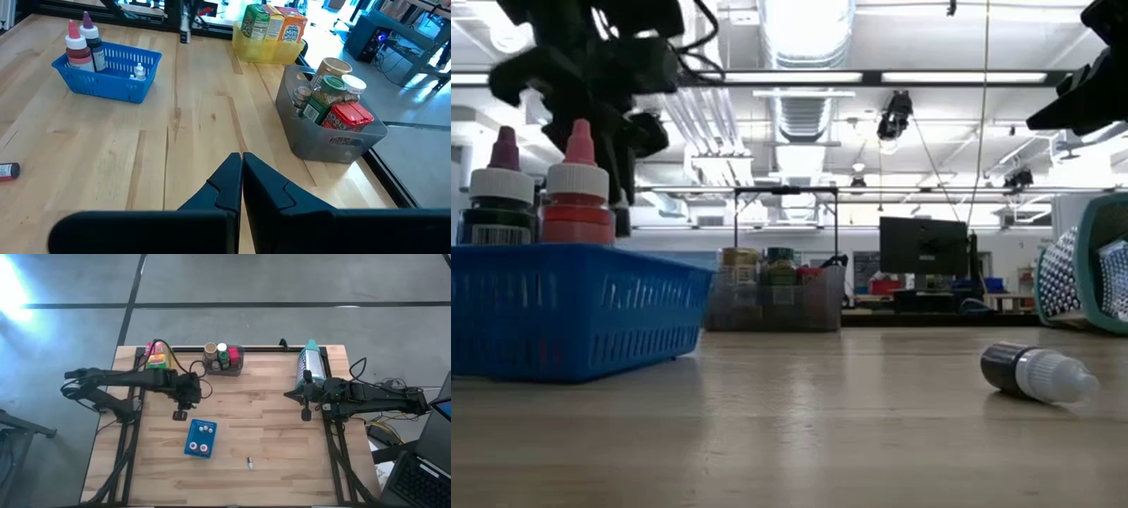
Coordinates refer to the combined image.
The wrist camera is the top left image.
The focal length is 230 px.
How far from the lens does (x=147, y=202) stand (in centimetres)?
28.8

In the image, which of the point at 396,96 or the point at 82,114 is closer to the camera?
the point at 82,114

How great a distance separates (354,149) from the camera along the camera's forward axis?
374mm

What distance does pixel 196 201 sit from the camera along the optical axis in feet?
0.205

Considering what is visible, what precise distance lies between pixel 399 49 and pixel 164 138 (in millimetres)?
3709

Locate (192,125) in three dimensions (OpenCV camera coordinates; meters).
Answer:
(-0.057, 0.001, 0.405)

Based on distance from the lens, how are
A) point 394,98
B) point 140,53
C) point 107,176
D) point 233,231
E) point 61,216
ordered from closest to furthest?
point 233,231 → point 61,216 → point 107,176 → point 140,53 → point 394,98

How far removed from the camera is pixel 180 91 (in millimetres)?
472

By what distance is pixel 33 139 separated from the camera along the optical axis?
322 mm

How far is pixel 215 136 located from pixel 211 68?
9.13 inches

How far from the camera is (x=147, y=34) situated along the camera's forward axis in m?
0.638

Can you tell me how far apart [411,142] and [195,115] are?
2.342 meters

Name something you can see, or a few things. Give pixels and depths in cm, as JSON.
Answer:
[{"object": "grey bin", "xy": [331, 144], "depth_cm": 36.3}]

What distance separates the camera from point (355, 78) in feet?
1.354

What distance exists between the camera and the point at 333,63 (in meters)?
0.436

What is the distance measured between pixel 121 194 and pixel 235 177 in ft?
0.856

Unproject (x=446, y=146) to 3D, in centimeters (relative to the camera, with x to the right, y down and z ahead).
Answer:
(201.2, 19.0, 205.7)

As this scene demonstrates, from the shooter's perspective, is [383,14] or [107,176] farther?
[383,14]
